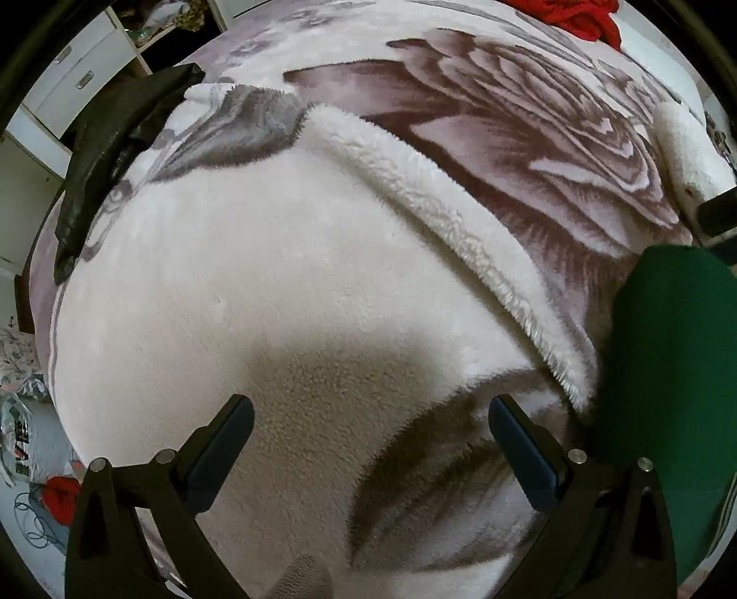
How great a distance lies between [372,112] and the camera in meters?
0.177

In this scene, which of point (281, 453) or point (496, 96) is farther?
point (496, 96)

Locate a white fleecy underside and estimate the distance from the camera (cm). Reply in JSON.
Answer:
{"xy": [415, 184], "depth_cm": 13.3}

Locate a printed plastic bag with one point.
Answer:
(19, 429)

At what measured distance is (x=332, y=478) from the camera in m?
0.127

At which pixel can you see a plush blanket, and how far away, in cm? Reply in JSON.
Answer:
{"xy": [530, 138], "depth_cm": 17.4}

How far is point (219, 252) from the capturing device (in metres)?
0.154

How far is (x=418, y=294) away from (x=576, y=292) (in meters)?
0.108

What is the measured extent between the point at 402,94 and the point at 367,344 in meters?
0.206

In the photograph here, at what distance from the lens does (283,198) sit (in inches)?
6.30

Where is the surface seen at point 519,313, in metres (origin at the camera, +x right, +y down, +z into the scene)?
(0.072, 0.000, 0.126)

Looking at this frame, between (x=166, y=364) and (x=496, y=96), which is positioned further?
(x=496, y=96)

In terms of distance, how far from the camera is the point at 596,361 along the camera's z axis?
5.35 inches

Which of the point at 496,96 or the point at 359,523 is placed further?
the point at 496,96

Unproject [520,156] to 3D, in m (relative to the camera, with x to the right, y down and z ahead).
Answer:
(0.112, -0.119, 0.168)

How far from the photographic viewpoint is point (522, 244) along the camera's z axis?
15.3 cm

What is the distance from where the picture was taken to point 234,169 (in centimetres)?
16.9

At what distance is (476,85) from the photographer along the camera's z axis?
0.190 meters

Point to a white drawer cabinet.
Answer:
(78, 79)

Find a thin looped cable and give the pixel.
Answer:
[37, 530]

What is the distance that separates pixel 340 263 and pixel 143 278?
0.498 feet

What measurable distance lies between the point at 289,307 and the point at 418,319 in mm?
68
